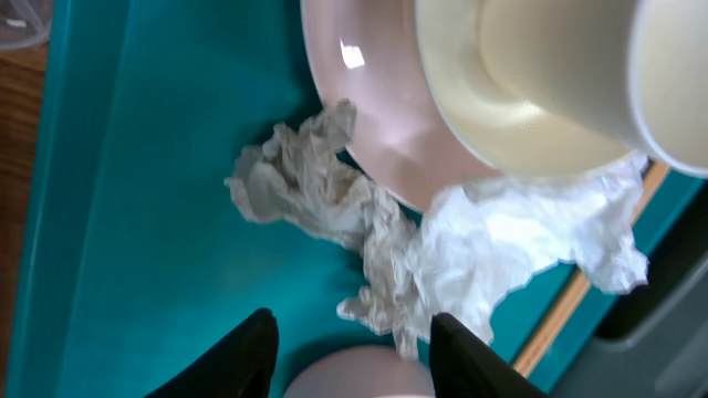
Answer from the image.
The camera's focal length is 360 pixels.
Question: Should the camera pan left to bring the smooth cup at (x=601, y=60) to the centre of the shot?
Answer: no

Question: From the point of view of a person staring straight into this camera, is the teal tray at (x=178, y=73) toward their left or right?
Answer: right

